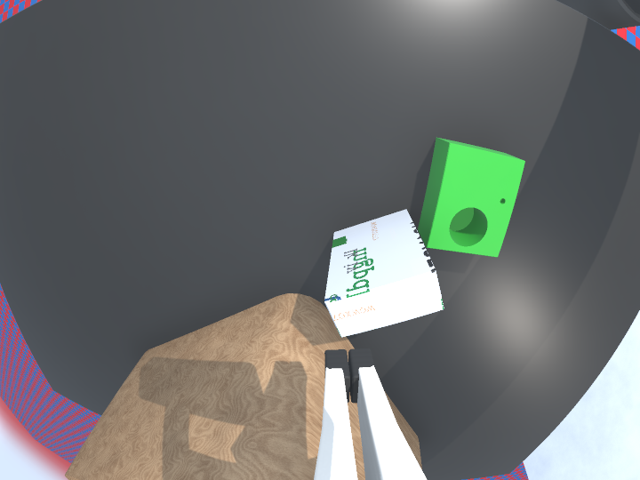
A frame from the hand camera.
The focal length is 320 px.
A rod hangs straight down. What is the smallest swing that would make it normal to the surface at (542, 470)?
roughly 90 deg
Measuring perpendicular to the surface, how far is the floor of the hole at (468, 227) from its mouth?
roughly 3.0 centimetres
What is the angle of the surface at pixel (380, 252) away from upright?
roughly 0 deg
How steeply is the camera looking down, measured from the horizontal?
roughly 65 deg
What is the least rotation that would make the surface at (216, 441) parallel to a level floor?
roughly 90 deg
